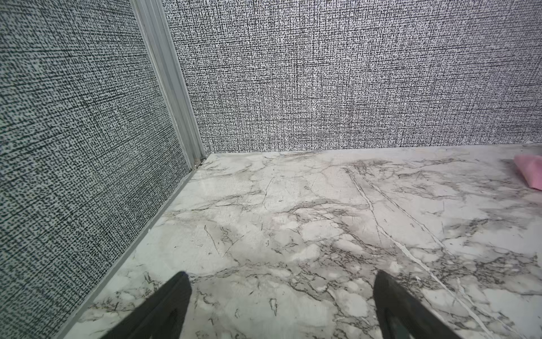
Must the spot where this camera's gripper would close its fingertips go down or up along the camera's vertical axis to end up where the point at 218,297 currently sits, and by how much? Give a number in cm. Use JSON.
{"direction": "down", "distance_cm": 7.6}

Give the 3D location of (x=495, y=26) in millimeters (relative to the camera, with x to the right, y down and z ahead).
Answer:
(423, -270, 369)

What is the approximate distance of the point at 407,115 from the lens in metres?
0.46

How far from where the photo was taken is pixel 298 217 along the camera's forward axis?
0.29m

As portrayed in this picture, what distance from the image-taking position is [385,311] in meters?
0.08

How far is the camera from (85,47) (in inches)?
11.08

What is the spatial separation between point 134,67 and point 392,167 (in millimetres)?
541

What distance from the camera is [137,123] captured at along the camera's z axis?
0.37 meters

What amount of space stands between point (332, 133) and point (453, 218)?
0.29 meters

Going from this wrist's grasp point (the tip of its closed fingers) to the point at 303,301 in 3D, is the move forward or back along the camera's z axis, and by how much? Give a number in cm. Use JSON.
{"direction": "forward", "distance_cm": 10.5}

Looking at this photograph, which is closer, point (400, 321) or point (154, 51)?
point (400, 321)

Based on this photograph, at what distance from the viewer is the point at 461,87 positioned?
424 mm

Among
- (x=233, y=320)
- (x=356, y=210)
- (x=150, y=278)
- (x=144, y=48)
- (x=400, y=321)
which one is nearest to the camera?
(x=400, y=321)

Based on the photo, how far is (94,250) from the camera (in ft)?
0.93

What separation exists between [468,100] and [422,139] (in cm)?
11.4

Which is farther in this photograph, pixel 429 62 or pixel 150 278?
pixel 429 62

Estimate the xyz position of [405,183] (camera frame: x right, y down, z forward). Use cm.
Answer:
(22.8, 1.6, 34.1)

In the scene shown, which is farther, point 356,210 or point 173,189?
point 173,189

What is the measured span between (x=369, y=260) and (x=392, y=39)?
1.355 ft

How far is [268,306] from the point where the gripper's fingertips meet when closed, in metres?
0.13

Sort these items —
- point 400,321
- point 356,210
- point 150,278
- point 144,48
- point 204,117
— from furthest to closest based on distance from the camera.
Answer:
point 204,117 > point 144,48 > point 356,210 > point 150,278 > point 400,321

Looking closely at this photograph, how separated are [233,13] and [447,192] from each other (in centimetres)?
50.8

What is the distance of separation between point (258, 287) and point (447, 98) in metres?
0.55

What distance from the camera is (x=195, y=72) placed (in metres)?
0.45

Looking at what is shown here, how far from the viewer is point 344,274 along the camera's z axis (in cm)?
21.8

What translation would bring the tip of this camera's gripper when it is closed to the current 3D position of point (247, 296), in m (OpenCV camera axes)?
(-0.034, 0.074, 0.113)

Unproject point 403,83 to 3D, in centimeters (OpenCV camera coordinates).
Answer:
(28.2, -19.2, 43.0)
